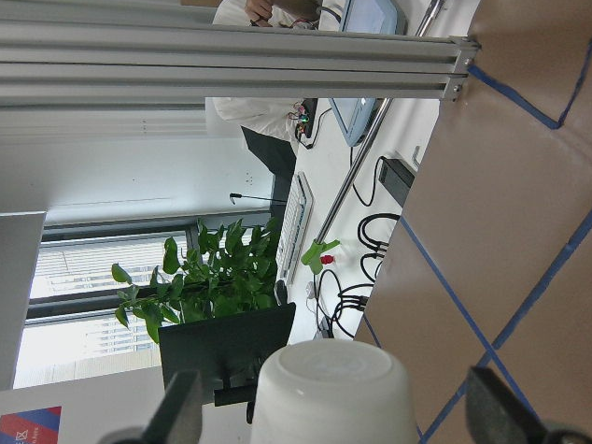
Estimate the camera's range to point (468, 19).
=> 23.6 inches.
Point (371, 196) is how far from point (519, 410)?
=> 31.9 inches.
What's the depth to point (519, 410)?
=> 4.5 inches.
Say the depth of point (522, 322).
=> 17.8 inches.
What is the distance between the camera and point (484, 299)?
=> 19.8 inches.
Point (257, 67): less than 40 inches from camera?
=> Yep.
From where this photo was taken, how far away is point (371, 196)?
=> 35.9 inches.
